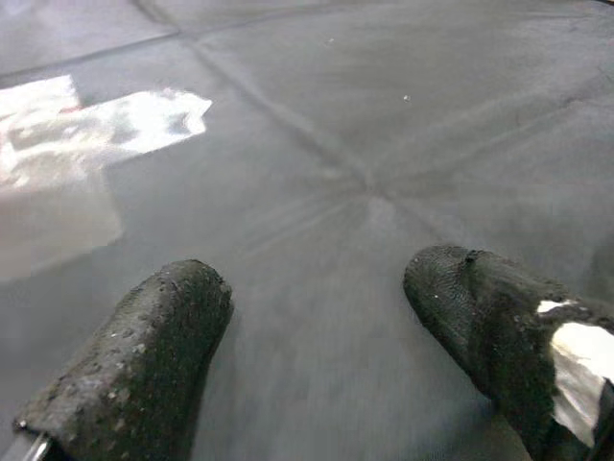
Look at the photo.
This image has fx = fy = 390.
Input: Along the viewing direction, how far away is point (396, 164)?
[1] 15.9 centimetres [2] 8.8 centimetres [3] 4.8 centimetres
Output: 1
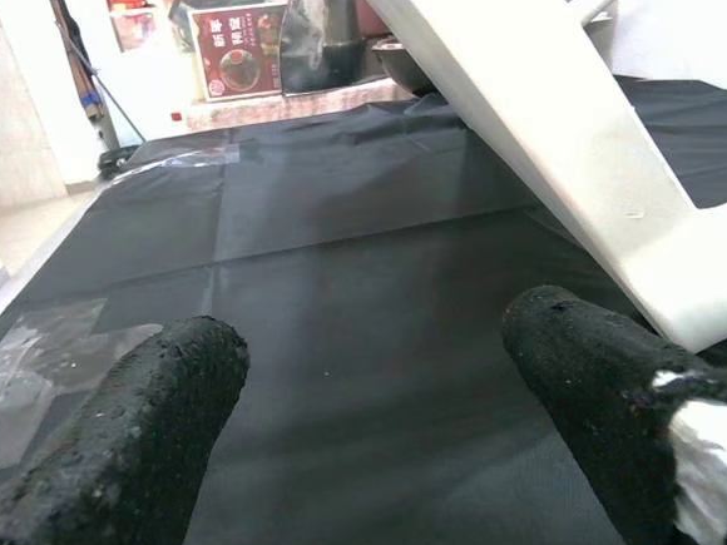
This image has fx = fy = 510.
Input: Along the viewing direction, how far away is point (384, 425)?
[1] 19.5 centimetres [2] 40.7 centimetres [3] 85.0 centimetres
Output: 1
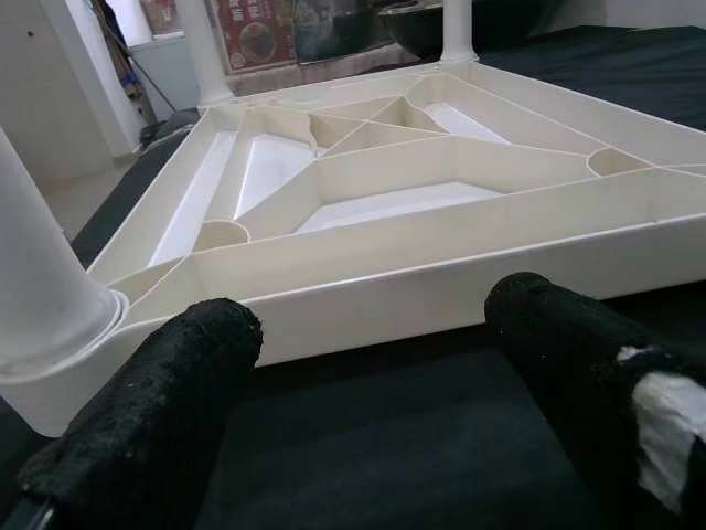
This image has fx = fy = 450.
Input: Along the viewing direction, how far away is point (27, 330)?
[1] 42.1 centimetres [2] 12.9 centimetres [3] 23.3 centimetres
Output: 2
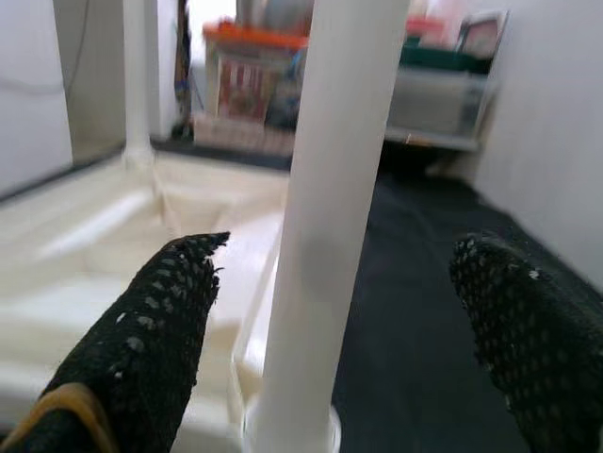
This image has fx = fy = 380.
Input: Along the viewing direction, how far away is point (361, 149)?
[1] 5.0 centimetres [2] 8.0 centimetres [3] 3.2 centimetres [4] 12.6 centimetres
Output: 4
